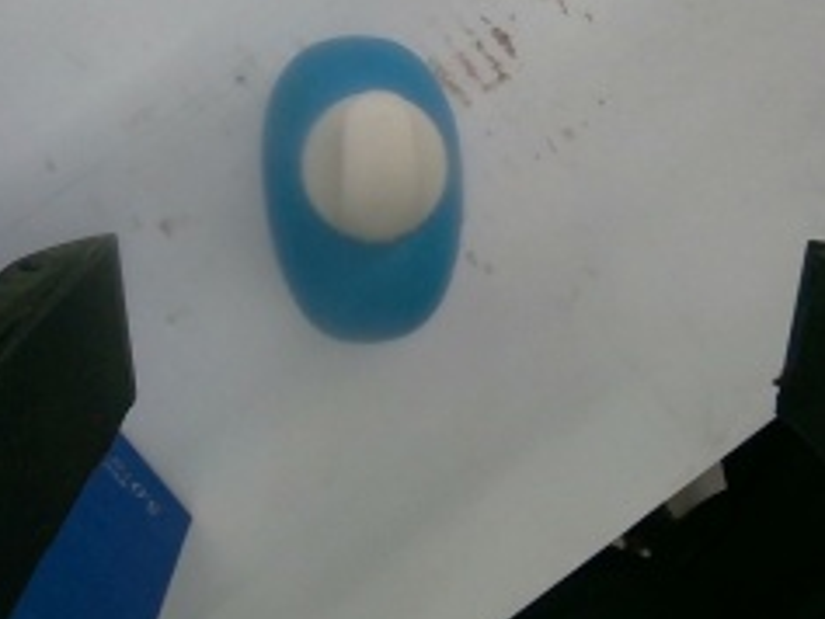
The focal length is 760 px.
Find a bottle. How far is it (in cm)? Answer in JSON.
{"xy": [363, 193], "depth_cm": 16.2}
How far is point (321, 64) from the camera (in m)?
0.188
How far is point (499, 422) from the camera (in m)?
0.372
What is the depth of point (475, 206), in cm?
36.5
